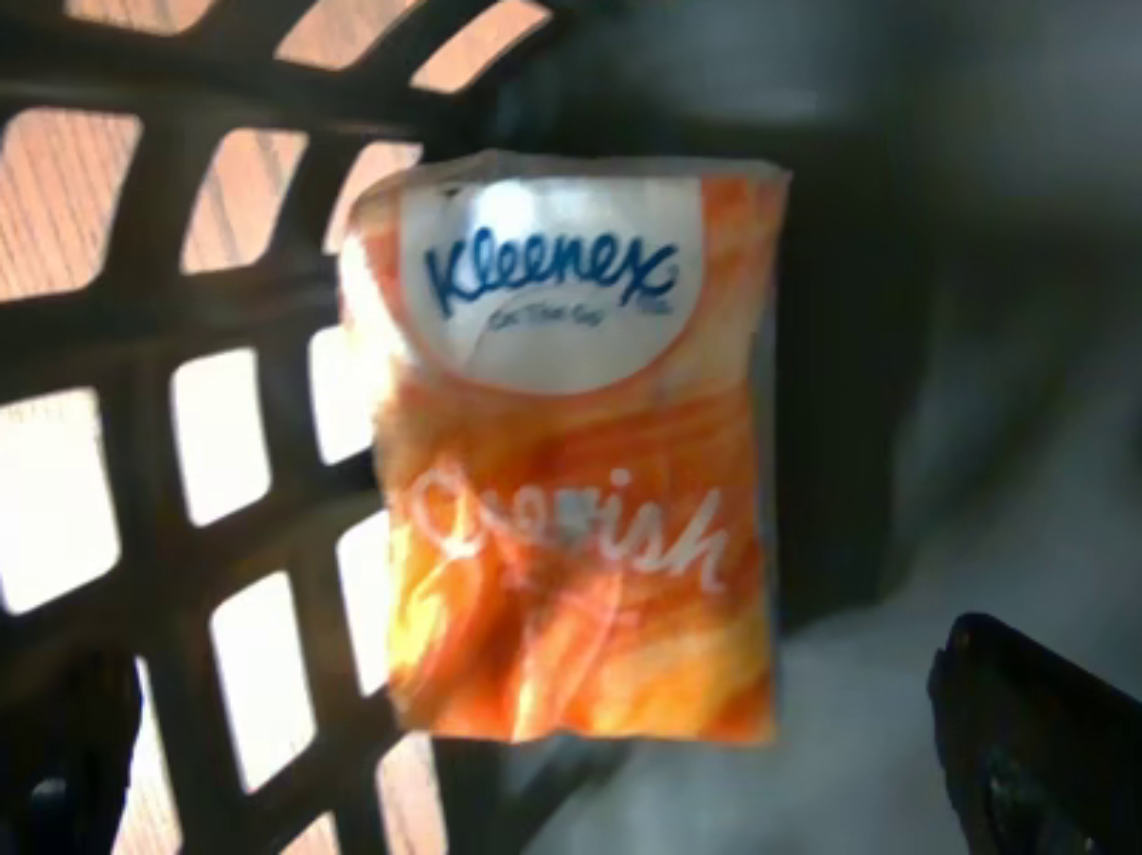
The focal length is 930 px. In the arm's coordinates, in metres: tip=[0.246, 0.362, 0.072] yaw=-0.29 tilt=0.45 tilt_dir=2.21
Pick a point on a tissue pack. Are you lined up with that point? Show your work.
Tissue pack: pixel (578, 447)
Where the gripper would land: (575, 593)
Error right in the image ≈ 0.001 m
Error up in the image ≈ 0.019 m
Image right, in the arm's axes = (cos(yaw), sin(yaw)) = (cos(-0.29), sin(-0.29)) = (0.958, -0.286)
Image up, in the arm's axes = (-sin(yaw), cos(yaw)) = (0.286, 0.958)
Move = error right * image right + error up * image up = 0.001 * (0.958, -0.286) + 0.019 * (0.286, 0.958) = (0.006, 0.018) m
Goal = tip + move = (0.246, 0.362) + (0.006, 0.018) = (0.252, 0.380) m
Length of the move = sqrt(0.006^2 + 0.018^2) = 0.019 m
Lined up (within 0.02 m)? 0.019 < 0.02, so yes
